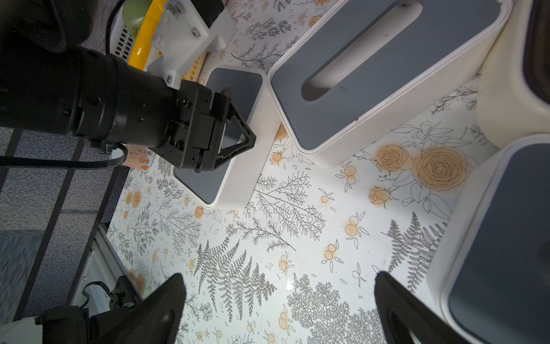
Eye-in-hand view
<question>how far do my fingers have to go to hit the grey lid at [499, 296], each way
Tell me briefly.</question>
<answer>Should be 12.5 cm right, 2.0 cm down and 0.7 cm forward.</answer>
